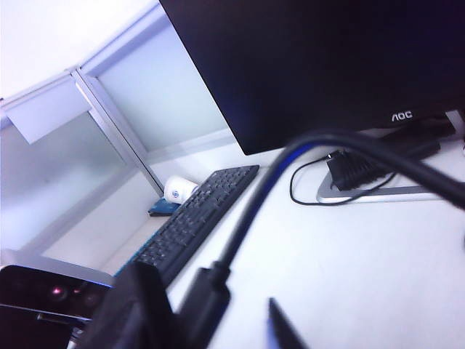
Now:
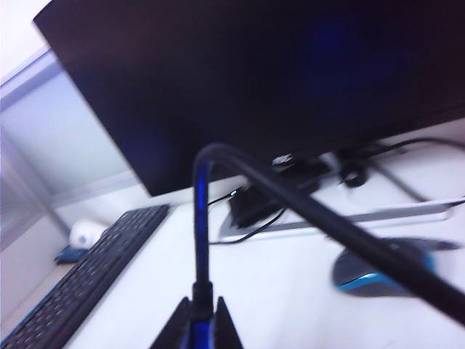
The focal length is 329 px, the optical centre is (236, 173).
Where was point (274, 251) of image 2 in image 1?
[386, 215]
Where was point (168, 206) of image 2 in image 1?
[258, 167]
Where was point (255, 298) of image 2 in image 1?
[368, 259]
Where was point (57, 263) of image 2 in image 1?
[151, 215]
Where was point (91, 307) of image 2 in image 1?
[191, 254]
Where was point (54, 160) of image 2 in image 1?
[151, 118]
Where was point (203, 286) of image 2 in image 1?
on the gripper
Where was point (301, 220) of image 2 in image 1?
[416, 185]
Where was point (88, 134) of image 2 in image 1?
[185, 93]
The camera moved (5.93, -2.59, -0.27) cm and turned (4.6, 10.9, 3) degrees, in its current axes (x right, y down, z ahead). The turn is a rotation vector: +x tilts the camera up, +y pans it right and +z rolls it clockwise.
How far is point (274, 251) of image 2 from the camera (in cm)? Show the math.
In image 1: (386, 215)
Lens distortion: small
With the camera's turn undone = (386, 215) rotated by (-4.6, -10.9, -3) degrees = (319, 233)
Disparity in x = 319 - 274 = 45 px
Pixels from centre = 319 - 236 = 83 px
Depth = (focal length * move right - pixels from centre * move ahead) / disparity = (329 * 5.93 - 83 * (-0.27)) / 45 = (1950.97 - (-22.41)) / 45 = 1973.38 / 45 = 43.9 cm
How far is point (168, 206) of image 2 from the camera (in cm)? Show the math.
In image 1: (258, 167)
Lens distortion: small
With the camera's turn undone = (258, 167) rotated by (-4.6, -10.9, -3) degrees = (195, 194)
Disparity in x = 195 - 168 = 27 px
Pixels from centre = 195 - 236 = -41 px
Depth = (focal length * move right - pixels from centre * move ahead) / disparity = (329 * 5.93 - (-41) * (-0.27)) / 27 = (1950.97 - 11.07) / 27 = 1939.9 / 27 = 71.8 cm
